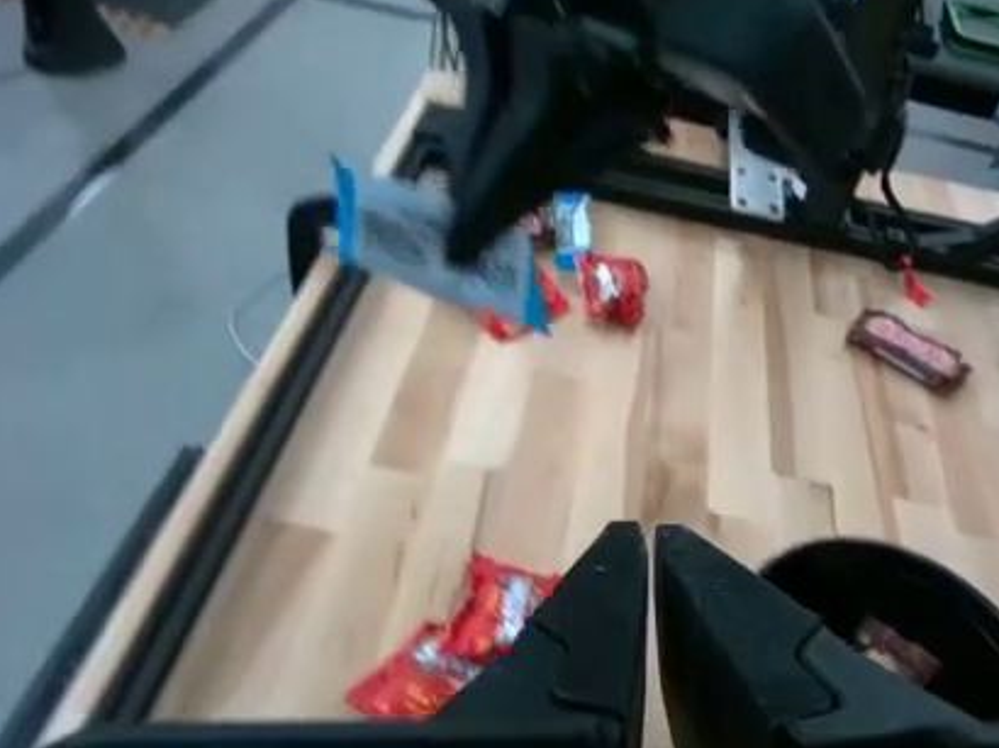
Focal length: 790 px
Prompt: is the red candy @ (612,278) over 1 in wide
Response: Yes.

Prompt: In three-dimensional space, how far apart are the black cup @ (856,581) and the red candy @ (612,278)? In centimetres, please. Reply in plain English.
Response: Between the black cup @ (856,581) and the red candy @ (612,278), the distance is 32.6 cm.

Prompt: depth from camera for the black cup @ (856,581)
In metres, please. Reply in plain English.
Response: The black cup @ (856,581) is at a depth of 0.386 m.

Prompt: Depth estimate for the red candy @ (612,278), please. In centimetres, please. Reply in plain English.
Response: In camera coordinates, the red candy @ (612,278) has a depth of 62.7 cm.

